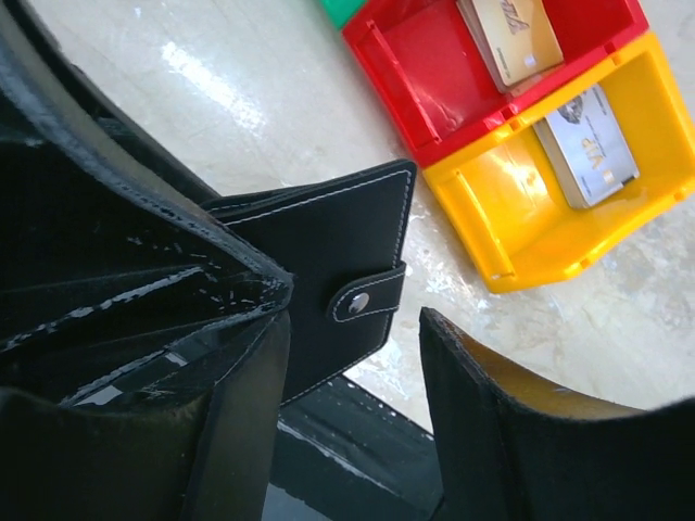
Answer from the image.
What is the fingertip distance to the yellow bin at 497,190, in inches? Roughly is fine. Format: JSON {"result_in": 11}
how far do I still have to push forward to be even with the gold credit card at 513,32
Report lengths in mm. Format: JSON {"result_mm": 278}
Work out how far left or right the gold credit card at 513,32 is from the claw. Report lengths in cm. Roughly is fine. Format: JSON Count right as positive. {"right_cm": 13}
